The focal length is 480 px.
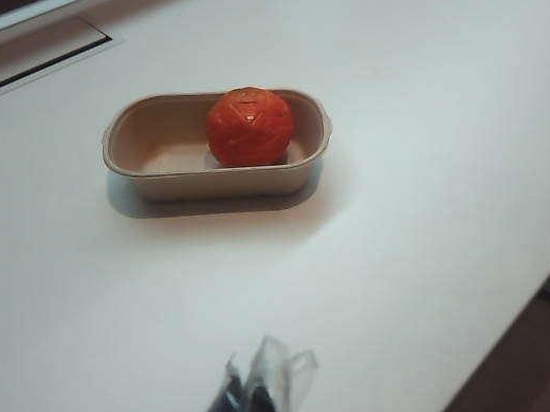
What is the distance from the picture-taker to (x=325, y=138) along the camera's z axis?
399 mm

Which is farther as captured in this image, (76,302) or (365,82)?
(365,82)

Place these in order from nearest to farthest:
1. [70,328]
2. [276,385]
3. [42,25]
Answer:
[276,385] < [70,328] < [42,25]

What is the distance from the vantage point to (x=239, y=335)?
33.2 centimetres

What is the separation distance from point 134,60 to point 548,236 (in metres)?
0.483

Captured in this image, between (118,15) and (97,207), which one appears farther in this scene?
(118,15)

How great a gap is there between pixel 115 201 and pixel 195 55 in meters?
0.246

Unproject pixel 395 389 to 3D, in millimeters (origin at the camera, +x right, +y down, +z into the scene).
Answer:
(75, 115, 301)

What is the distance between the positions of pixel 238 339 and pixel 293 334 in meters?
0.038

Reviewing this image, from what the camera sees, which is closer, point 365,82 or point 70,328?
point 70,328

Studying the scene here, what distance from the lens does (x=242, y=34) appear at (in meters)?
0.621

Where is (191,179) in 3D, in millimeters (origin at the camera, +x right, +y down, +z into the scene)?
(-66, -21, 383)

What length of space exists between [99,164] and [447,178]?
32.3 centimetres

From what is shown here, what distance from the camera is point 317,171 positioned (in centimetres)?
44.0

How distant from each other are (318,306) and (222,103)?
185mm

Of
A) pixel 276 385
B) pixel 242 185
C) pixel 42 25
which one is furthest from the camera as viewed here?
pixel 42 25

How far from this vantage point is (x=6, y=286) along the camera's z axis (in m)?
0.372

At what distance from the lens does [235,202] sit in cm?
41.9

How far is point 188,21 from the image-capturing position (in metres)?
0.650

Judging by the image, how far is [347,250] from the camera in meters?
0.377

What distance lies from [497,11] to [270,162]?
0.431 meters

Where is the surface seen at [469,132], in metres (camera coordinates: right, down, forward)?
(0.190, -0.072, 0.466)

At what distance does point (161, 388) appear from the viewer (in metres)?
0.311
